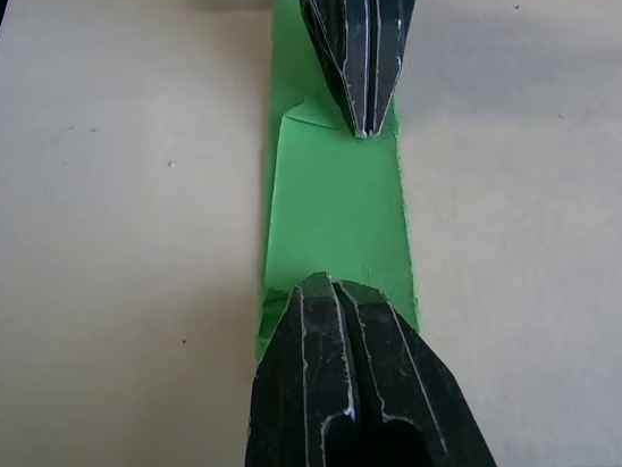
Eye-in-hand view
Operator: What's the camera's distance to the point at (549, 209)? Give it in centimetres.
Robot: Estimated at 12.3 cm.
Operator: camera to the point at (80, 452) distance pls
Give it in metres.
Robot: Looks like 0.087 m.
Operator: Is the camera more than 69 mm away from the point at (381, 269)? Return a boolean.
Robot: true
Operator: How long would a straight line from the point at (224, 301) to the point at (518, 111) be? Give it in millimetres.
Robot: Estimated: 106 mm.
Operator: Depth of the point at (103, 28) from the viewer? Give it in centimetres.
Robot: I'd say 14.3 cm.
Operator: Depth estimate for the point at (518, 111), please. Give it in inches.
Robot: The camera is 5.4 in from the point at (518, 111).
